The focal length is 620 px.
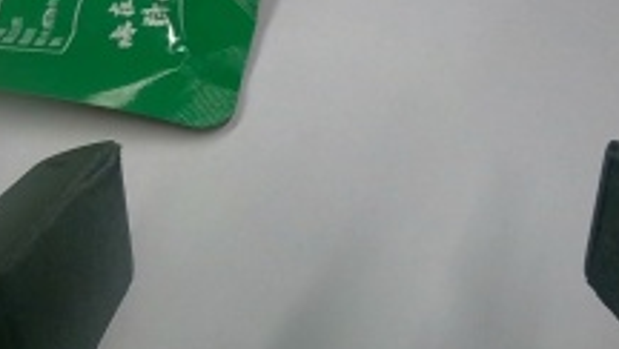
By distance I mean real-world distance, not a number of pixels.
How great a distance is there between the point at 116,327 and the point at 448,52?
11.9 cm

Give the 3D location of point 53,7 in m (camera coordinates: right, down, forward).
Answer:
(-0.074, -0.048, 0.182)

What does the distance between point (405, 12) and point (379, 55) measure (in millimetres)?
21

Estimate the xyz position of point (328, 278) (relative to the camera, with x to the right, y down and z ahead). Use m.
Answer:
(0.004, 0.024, 0.142)

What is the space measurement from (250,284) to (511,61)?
0.10 meters

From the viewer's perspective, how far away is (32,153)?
0.16 metres

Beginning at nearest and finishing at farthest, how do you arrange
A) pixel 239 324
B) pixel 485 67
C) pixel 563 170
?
1. pixel 239 324
2. pixel 563 170
3. pixel 485 67

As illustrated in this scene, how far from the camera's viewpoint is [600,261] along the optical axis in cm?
9.9

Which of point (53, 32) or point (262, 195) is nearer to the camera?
point (262, 195)

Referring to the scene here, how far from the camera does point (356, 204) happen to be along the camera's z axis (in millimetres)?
154

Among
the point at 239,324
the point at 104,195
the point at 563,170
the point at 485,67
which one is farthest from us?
the point at 485,67

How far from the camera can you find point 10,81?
16.6cm

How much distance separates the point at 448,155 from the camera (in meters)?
0.16

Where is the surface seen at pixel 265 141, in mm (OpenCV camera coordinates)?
(-12, -9, 165)

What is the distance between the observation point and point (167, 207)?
154mm

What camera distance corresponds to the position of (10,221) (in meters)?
0.08

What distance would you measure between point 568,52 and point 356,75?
6.4cm

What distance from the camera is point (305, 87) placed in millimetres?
177

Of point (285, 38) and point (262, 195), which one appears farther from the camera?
point (285, 38)

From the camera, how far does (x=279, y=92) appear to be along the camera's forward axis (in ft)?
0.58

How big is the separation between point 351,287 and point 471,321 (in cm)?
2.8

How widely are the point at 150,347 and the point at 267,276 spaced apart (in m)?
0.03

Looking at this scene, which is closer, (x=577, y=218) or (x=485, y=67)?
(x=577, y=218)
